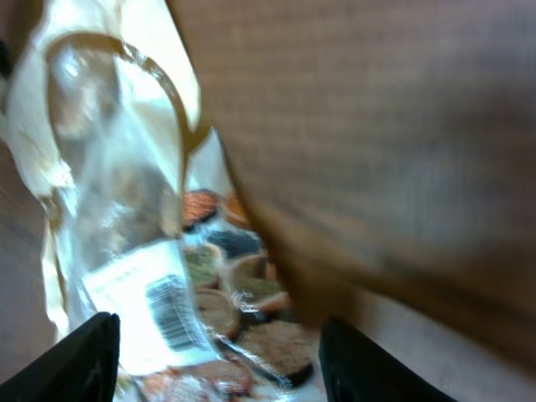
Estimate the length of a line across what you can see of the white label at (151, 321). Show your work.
True size ≈ 4.8 cm
Endpoints: (127, 253), (168, 367)
Apparent size = √((168 − 127)² + (367 − 253)²) = 121 px
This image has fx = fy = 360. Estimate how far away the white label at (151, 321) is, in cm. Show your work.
Depth = focal length × true size / apparent size = 360 × 4.8 / 121 = 14.3 cm
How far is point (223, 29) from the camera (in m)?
0.13
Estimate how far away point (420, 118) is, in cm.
9.7
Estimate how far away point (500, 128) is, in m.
0.09
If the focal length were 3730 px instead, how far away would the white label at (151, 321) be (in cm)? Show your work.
Depth = focal length × true size / apparent size = 3730 × 4.8 / 121 = 148.0 cm
